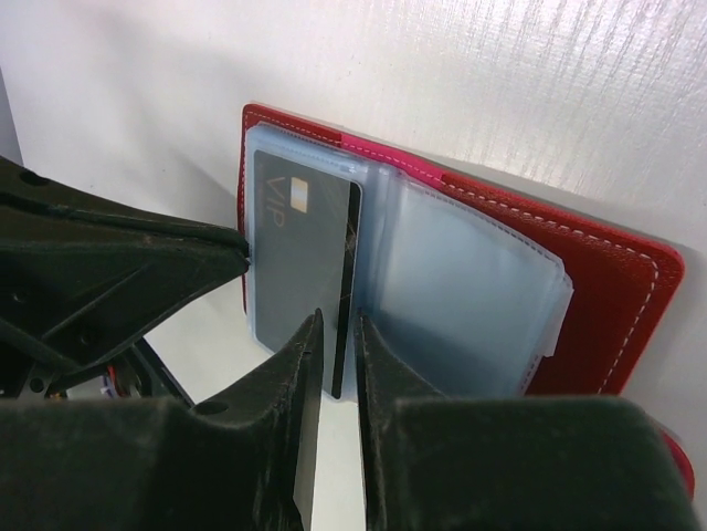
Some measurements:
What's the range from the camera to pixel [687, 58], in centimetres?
Looks like 8 centimetres.
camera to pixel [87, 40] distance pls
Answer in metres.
It's about 0.28 metres away.
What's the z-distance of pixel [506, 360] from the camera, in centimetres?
Pixel [506, 360] sits about 11 centimetres away.
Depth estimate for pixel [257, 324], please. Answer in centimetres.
Maybe 19 centimetres.
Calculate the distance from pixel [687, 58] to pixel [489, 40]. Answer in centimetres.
My estimate is 4 centimetres.
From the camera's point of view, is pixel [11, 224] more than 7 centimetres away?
Yes
